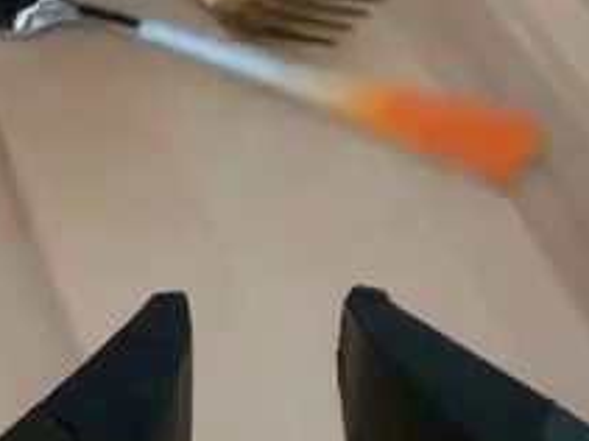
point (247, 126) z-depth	246 mm.
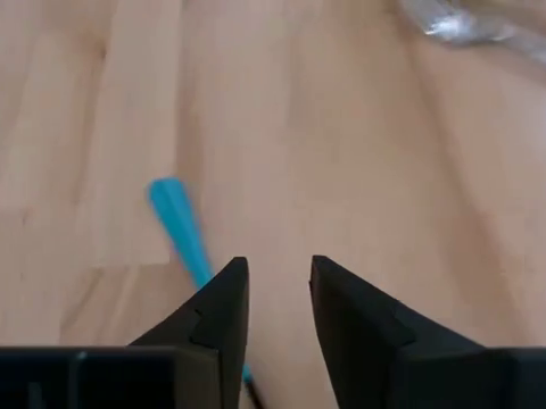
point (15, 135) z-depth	191 mm.
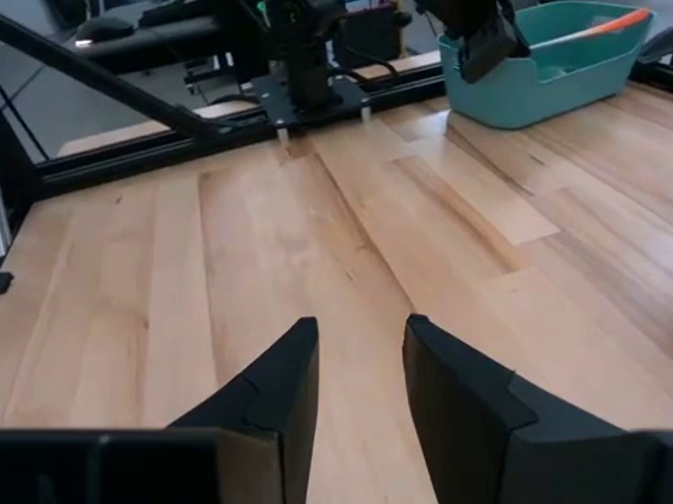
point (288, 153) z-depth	529 mm.
